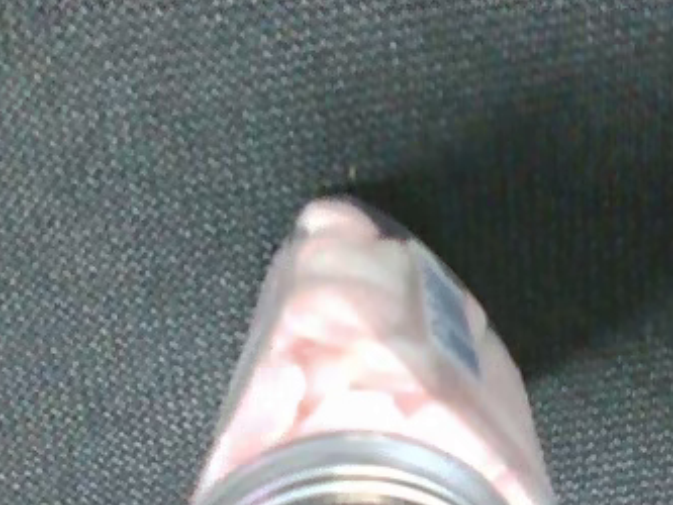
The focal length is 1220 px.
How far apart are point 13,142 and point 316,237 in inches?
1.81

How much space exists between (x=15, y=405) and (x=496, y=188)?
0.076 meters

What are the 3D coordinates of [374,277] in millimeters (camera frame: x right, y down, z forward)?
(4, 3, 143)

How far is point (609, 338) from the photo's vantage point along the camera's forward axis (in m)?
0.177

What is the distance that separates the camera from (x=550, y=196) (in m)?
0.171

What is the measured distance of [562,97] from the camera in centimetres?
16.7

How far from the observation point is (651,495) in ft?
0.597

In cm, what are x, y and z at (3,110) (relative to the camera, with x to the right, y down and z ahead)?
(-4.4, -1.9, 17.0)

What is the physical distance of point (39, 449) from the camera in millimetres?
184

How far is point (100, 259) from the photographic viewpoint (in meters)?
0.176

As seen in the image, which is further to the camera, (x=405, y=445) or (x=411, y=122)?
(x=411, y=122)

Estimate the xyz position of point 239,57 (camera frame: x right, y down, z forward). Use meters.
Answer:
(-0.013, -0.026, 0.167)

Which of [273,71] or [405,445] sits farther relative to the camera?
[273,71]

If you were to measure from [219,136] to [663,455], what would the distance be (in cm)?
8.1

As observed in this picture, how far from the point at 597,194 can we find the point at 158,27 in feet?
0.209

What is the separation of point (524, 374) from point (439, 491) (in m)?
0.078

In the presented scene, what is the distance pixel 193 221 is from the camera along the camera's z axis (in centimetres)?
17.4

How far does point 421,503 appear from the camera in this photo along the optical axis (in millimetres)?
101

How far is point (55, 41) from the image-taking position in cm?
16.7
